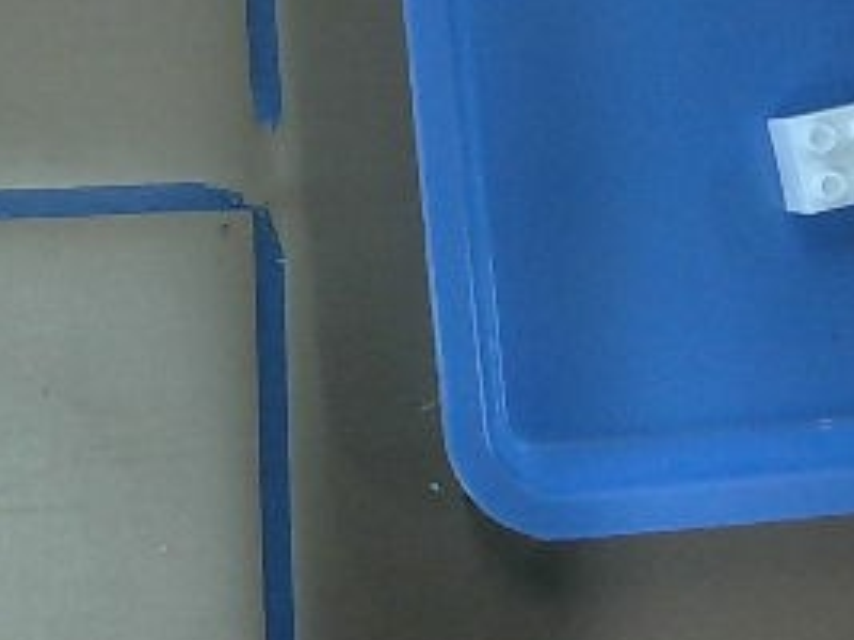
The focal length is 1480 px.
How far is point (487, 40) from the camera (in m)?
0.508
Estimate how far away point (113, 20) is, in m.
0.511
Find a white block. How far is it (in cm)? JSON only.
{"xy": [839, 158], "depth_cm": 48.7}
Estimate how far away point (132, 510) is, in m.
0.510
